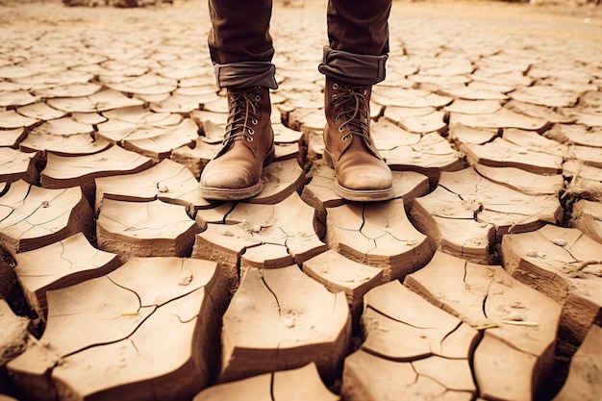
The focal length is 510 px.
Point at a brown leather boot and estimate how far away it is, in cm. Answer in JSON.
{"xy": [354, 144], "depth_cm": 101.5}
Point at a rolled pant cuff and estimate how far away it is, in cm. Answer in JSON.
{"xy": [353, 66], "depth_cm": 96.3}
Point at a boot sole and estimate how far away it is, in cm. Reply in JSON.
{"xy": [236, 191], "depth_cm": 94.4}
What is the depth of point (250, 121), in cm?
102.2
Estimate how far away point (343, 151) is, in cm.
101.6
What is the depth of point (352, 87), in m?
1.004
